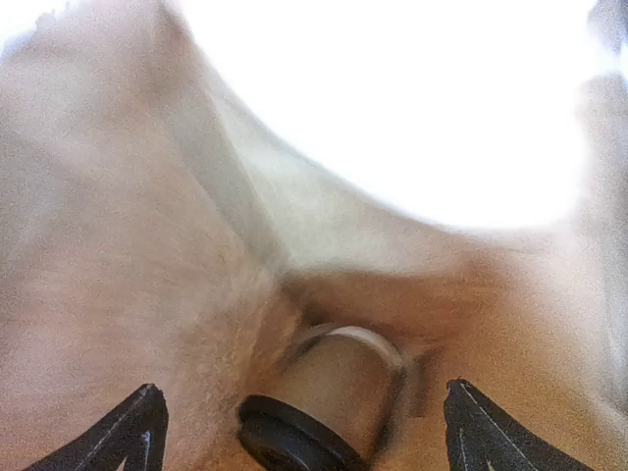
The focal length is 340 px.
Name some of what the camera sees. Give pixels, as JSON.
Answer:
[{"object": "coffee cup", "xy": [334, 383]}, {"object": "black lid", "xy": [284, 443]}]

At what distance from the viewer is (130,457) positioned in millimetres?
75

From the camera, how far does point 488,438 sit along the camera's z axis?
0.218 feet

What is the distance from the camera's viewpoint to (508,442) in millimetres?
57

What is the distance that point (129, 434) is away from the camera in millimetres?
71

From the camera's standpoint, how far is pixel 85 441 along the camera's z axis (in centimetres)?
5.8

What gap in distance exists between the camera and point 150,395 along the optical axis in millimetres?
86

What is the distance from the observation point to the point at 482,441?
0.231 feet

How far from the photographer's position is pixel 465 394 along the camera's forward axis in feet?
0.268
